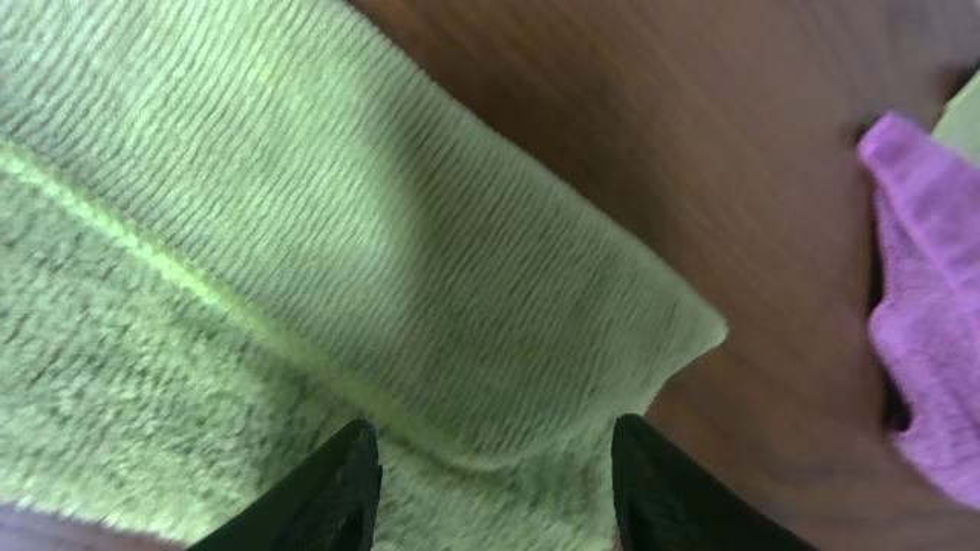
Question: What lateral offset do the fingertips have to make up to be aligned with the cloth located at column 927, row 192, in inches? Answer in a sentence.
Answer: The lateral offset of the cloth located at column 927, row 192 from the gripper fingertips is 8.6 inches to the right.

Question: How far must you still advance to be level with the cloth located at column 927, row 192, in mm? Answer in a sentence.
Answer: Measured along the approach axis, the fingertips are short of the cloth located at column 927, row 192 by 169 millimeters.

